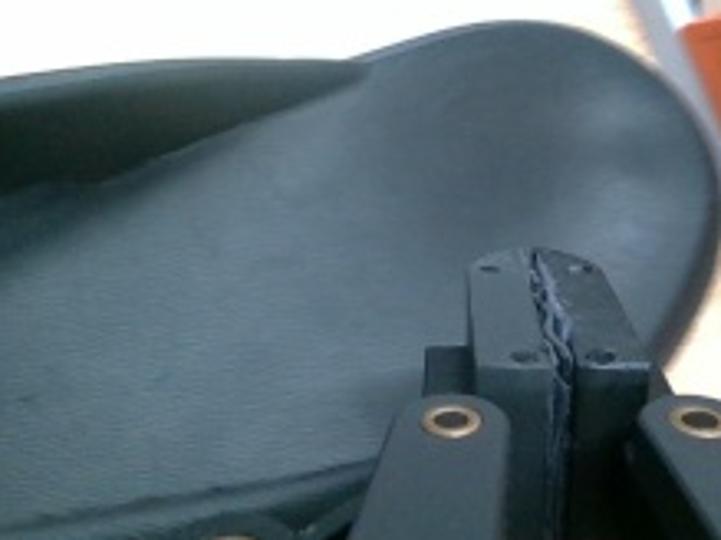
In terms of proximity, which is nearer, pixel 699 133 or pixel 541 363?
pixel 541 363

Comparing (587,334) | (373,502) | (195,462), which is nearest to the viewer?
(373,502)

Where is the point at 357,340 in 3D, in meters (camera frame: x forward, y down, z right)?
(0.126, 0.012, 0.000)

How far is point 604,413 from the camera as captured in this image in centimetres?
7.8

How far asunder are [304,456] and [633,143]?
9.6 centimetres

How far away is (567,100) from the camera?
15.3 cm

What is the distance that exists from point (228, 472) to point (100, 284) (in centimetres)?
4.0

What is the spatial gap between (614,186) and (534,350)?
7.6cm

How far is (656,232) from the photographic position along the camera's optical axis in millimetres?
142

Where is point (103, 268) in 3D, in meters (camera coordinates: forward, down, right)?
(0.130, 0.000, -0.043)

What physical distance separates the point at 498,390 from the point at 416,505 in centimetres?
2.2

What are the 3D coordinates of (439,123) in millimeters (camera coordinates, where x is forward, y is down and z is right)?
(147, -30, 17)

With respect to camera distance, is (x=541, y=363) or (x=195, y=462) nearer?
(x=541, y=363)

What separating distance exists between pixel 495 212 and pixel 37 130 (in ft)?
0.261

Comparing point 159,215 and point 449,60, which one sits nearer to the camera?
point 159,215

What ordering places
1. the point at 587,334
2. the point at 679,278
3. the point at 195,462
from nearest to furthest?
the point at 587,334
the point at 195,462
the point at 679,278

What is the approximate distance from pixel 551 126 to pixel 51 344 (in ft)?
0.340

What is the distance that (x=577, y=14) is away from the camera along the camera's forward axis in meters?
0.204

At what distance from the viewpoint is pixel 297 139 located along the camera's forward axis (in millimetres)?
142

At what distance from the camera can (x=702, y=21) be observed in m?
0.177

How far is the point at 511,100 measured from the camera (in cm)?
15.1

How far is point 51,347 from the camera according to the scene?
12.3cm

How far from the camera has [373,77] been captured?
0.150 metres
